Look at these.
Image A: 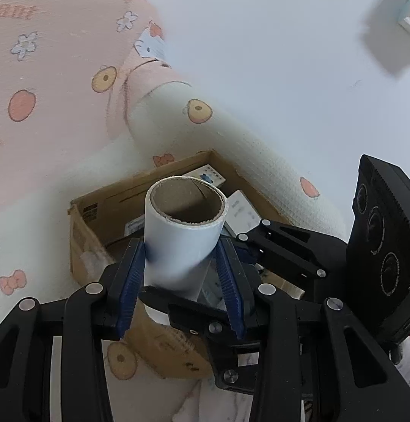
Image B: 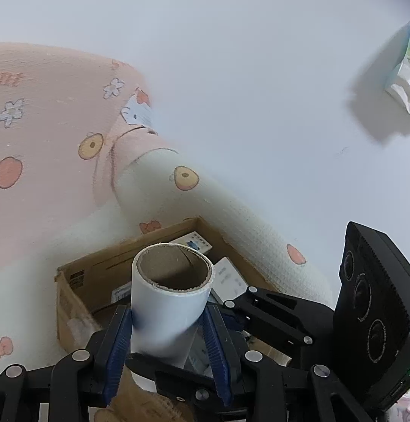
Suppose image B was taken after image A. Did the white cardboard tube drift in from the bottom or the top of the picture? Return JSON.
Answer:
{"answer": "the top"}
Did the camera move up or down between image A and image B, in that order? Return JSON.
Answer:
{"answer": "up"}
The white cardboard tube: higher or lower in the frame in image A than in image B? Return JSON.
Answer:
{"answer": "higher"}
